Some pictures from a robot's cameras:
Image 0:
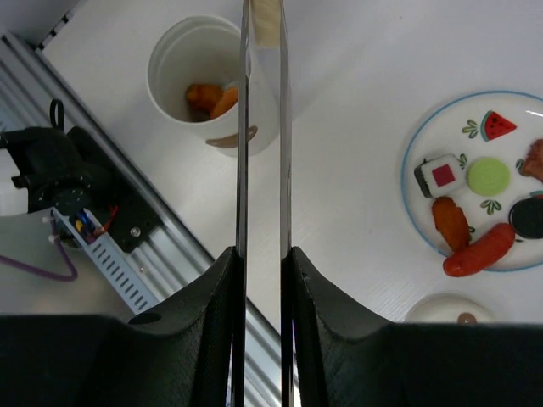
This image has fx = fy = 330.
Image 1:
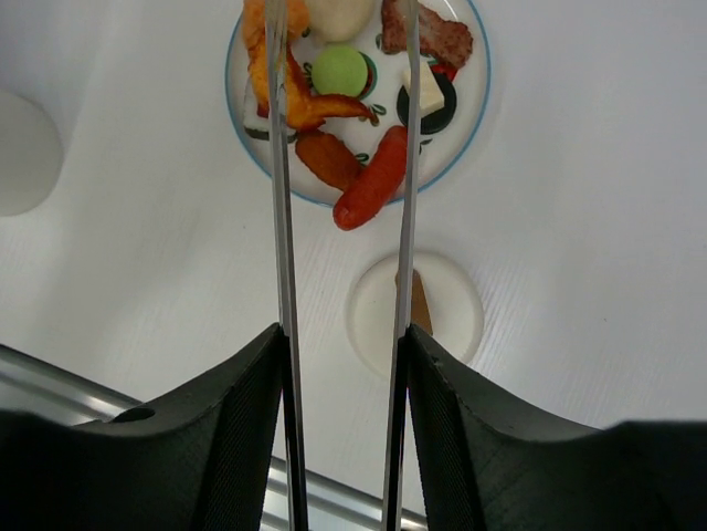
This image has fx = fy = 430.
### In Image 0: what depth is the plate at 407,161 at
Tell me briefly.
About 39.6 centimetres from the camera.

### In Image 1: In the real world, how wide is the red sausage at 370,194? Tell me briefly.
About 2.8 centimetres across.

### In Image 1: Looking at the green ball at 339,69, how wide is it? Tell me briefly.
My estimate is 4.4 centimetres.

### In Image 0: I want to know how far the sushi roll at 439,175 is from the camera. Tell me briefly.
About 37.1 centimetres from the camera.

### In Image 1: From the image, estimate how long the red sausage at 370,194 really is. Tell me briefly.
Probably 8.3 centimetres.

